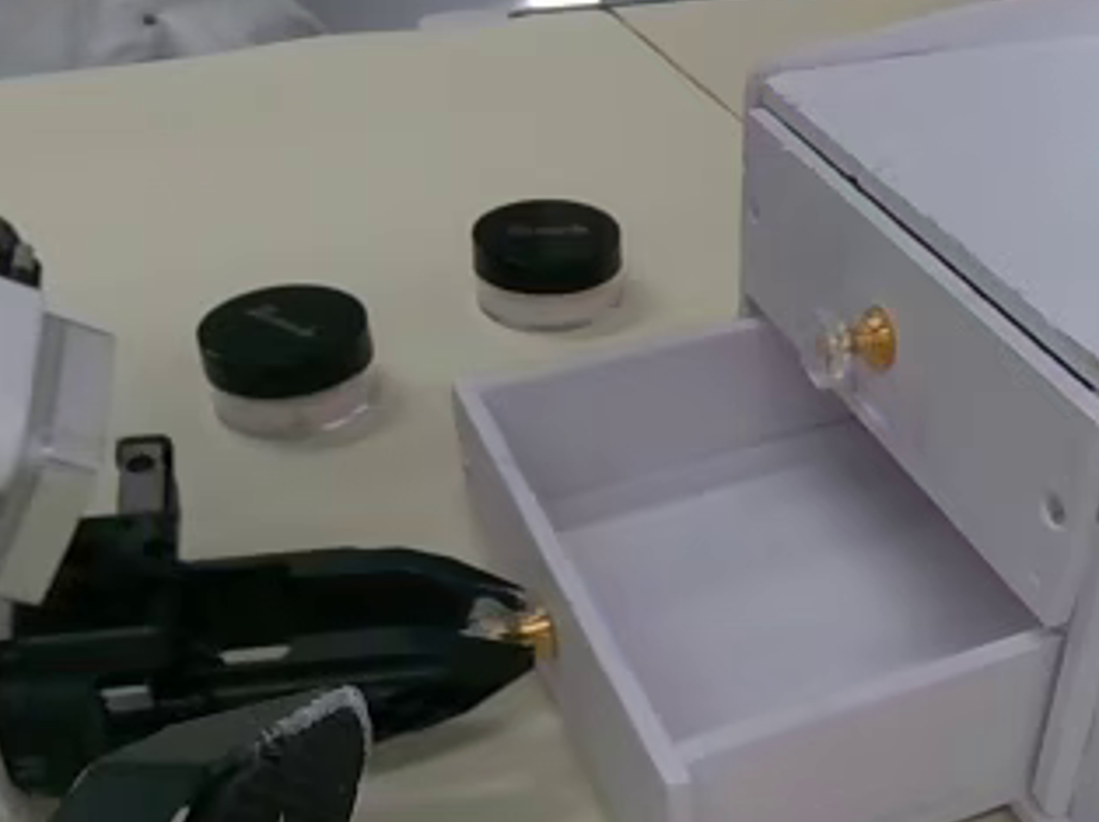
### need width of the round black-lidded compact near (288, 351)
around 48 millimetres

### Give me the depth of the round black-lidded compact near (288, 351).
around 409 millimetres

